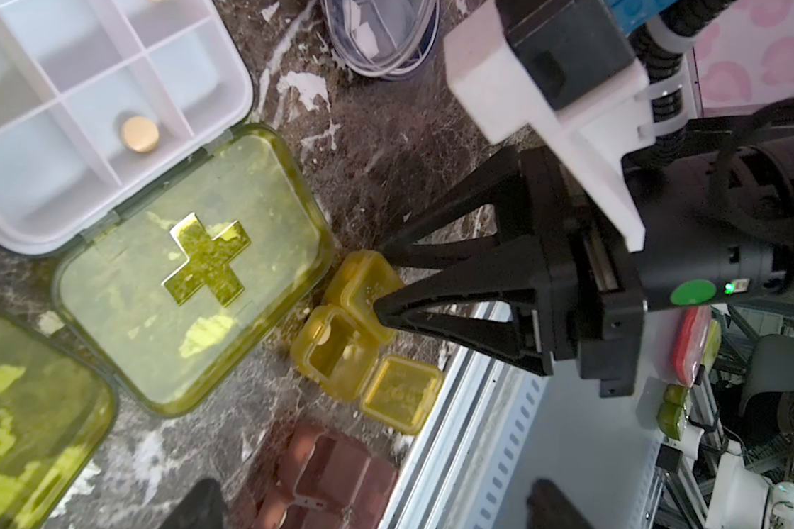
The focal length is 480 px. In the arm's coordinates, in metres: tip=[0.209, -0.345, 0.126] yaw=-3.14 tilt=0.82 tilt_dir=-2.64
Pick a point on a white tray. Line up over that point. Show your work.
White tray: pixel (79, 81)
Spot straight below the gripper: (161, 352)
Offset right in the image: about -0.025 m
Offset up in the image: about 0.087 m
Image right, in the arm's axes = (cos(yaw), sin(yaw)) = (cos(-3.14), sin(-3.14)) = (-1.000, -0.002)
Image up, in the arm's axes = (-sin(yaw), cos(yaw)) = (0.002, -1.000)
Move = offset right * image right + offset up * image up = -0.025 * (-1.000, -0.002) + 0.087 * (0.002, -1.000) = (0.025, -0.087) m
Target = tip + move = (0.209, -0.345) + (0.025, -0.087) = (0.234, -0.432) m
Distance to move = sqrt(0.025^2 + (-0.087)^2) = 0.091 m
Already lined up (within 0.02 m)? 0.091 >= 0.02, so no
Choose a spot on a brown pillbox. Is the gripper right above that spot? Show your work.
Brown pillbox: pixel (320, 496)
Spot straight below the gripper: (161, 352)
Offset right in the image: about 0.061 m
Offset up in the image: about -0.074 m
Image right, in the arm's axes = (cos(yaw), sin(yaw)) = (cos(-3.14), sin(-3.14)) = (-1.000, -0.002)
Image up, in the arm's axes = (-sin(yaw), cos(yaw)) = (0.002, -1.000)
Move = offset right * image right + offset up * image up = 0.061 * (-1.000, -0.002) + (-0.074) * (0.002, -1.000) = (-0.061, 0.074) m
Target = tip + move = (0.209, -0.345) + (-0.061, 0.074) = (0.148, -0.271) m
Distance to move = sqrt((-0.061)^2 + 0.074^2) = 0.096 m
Lined up (within 0.02 m)? 0.096 >= 0.02, so no
